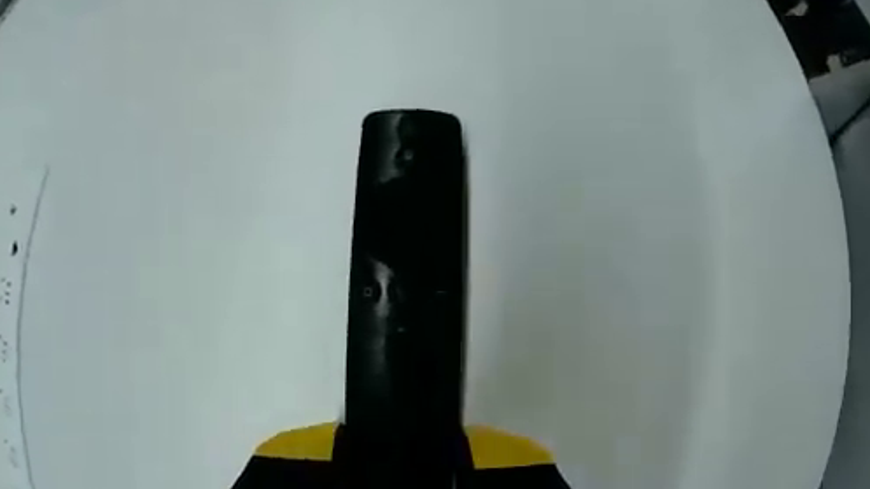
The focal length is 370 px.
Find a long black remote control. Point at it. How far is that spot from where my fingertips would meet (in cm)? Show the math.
Where the fingertips would meet: pixel (399, 382), depth ≈ 12.4 cm
Long black remote control: pixel (401, 426), depth ≈ 10.6 cm
Ahead = object depth − fingertip depth = 10.6 − 12.4 = -1.8 cm
Right of the fingertips ≈ 0.1 cm
Down from the fingertips ≈ 0.8 cm
Straight-line distance = √(ahead² + right² + down²) = √((-1.8)² + 0.1² + 0.8²) = 2.0 cm
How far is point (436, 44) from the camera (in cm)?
15.8
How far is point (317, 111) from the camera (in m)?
0.153
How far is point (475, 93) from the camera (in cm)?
15.1
